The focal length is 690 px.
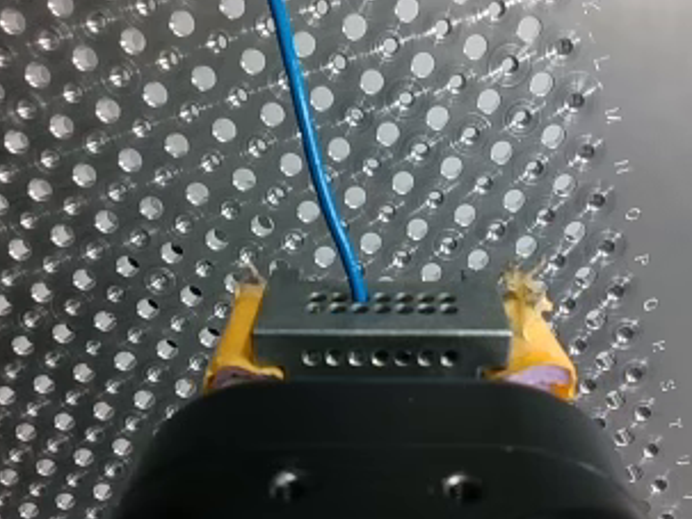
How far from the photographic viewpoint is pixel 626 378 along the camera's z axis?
1.053 ft

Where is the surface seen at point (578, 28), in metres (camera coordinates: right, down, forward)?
(0.093, -0.092, 0.273)

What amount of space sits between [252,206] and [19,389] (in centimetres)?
14.0

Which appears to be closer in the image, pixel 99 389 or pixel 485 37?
pixel 485 37

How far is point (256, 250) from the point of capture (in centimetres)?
29.2

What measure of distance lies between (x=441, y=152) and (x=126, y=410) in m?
0.185

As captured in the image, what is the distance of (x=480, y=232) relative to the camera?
0.940ft

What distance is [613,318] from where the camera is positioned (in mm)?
313

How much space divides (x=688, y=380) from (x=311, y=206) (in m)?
0.198

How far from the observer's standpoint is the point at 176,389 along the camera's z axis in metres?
0.318

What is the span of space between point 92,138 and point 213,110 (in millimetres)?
50

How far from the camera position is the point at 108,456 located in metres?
0.330

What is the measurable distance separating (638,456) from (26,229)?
30.2cm

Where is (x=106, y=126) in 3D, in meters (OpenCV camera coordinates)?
(-0.094, -0.052, 0.277)

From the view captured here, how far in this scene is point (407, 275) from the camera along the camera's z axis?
11.54 inches

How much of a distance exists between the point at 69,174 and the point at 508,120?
176 millimetres

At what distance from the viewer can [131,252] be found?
29.5cm

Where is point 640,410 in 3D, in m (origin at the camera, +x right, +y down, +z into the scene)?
(0.144, 0.074, 0.328)

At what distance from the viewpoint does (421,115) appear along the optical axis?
0.882 feet
